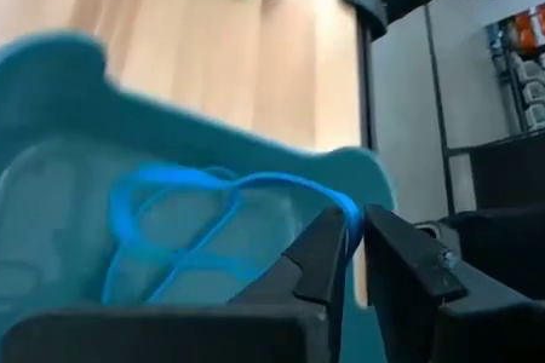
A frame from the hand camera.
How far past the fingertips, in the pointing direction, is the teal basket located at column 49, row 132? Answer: About 3.4 cm
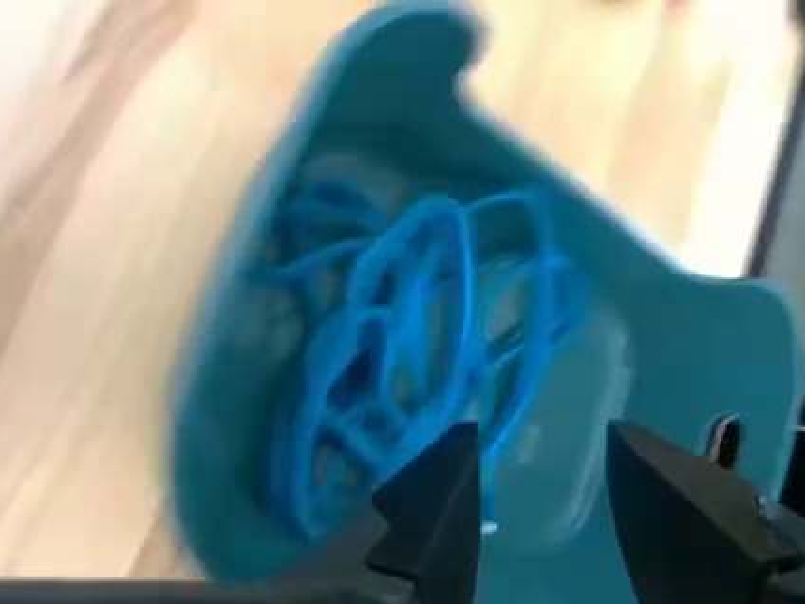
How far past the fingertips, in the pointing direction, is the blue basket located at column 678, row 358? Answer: About 8.7 cm
